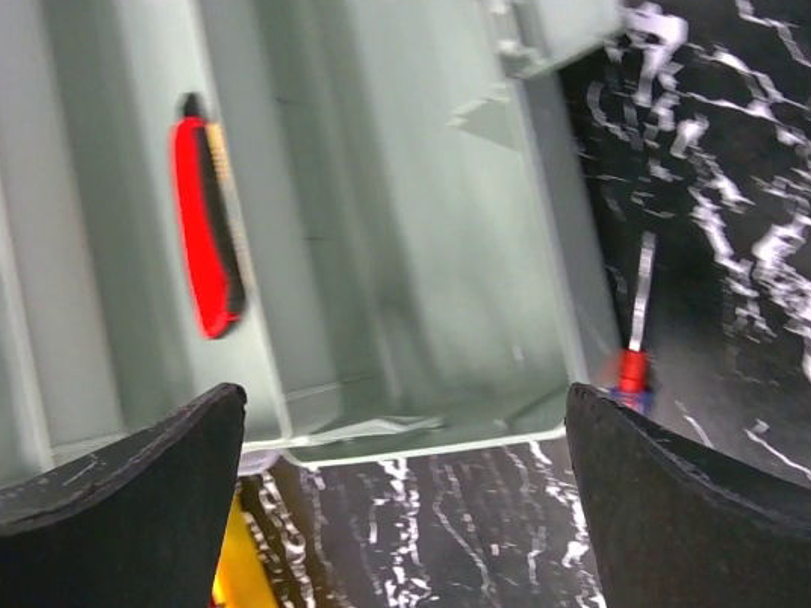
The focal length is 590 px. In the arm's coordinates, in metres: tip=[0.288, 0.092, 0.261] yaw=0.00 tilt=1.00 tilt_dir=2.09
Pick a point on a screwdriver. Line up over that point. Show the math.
Screwdriver: pixel (628, 389)
Spot straight below the gripper: (677, 340)
Offset right in the picture ≈ -0.022 m
Offset up in the picture ≈ -0.028 m
Picture right, in the arm's axes = (cos(yaw), sin(yaw)) = (cos(0.00), sin(0.00)) = (1.000, 0.000)
Picture up, in the arm's axes = (-sin(yaw), cos(yaw)) = (0.000, 1.000)
Move = offset right * picture right + offset up * picture up = -0.022 * (1.000, 0.000) + (-0.028) * (0.000, 1.000) = (-0.022, -0.028) m
New position = tip + move = (0.288, 0.092) + (-0.022, -0.028) = (0.266, 0.064) m
Distance to move = sqrt((-0.022)^2 + (-0.028)^2) = 0.036 m
Lined up before the move (within 0.02 m)? 0.036 >= 0.02, so no
